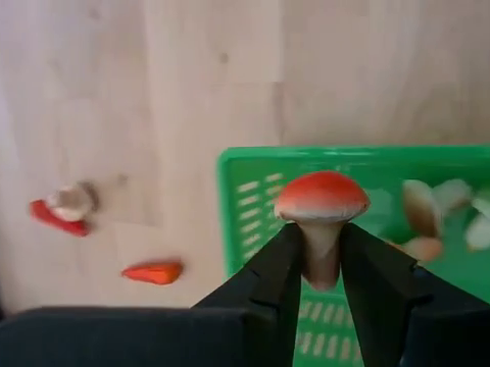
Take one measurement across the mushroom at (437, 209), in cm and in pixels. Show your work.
Physical size ≈ 2.4 cm
Edges: (437, 187), (437, 237)
Size in the image = 237 − 187 = 50 px
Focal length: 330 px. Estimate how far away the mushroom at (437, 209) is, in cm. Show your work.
Depth = focal length × physical size / size in the image = 330 × 2.4 / 50 = 15.8 cm
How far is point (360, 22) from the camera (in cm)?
16.9
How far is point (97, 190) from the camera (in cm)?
24.9
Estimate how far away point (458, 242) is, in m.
0.18
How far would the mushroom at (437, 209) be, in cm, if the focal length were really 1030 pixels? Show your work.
Depth = focal length × physical size / size in the image = 1030 × 2.4 / 50 = 49.4 cm
